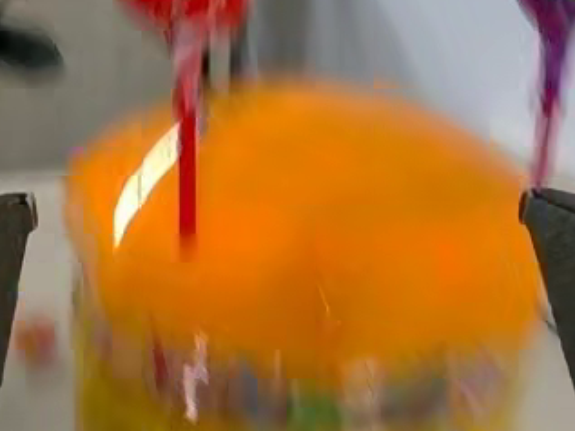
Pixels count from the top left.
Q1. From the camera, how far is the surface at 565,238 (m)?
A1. 0.09 m.

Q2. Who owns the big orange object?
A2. The photo doesn't show who owns it, so I can't tell.

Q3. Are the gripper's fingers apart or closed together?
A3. They are wide apart, one at each side of the view.

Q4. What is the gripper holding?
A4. It isn't clearly holding anything, though a large blurry object is in view between its fingers.

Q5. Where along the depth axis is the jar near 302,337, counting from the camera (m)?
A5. 0.16 m.

